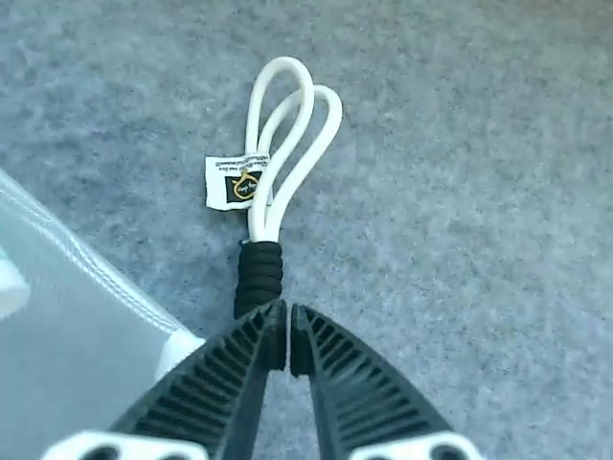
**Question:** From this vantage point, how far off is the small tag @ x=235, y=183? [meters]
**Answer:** 0.184

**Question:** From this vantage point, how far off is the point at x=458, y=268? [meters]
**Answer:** 0.190

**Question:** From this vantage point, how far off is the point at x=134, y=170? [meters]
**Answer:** 0.183

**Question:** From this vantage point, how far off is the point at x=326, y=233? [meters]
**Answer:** 0.186

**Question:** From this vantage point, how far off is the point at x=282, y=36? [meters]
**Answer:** 0.234

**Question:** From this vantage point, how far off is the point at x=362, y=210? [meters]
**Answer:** 0.194

